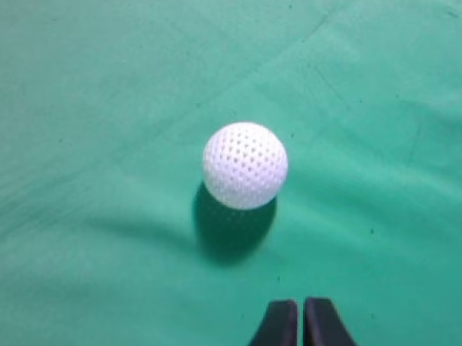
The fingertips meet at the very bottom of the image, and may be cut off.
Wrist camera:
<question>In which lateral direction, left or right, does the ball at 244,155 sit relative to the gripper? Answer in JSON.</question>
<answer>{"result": "left"}</answer>
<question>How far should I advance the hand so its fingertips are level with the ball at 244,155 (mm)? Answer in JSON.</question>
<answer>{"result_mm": 113}</answer>
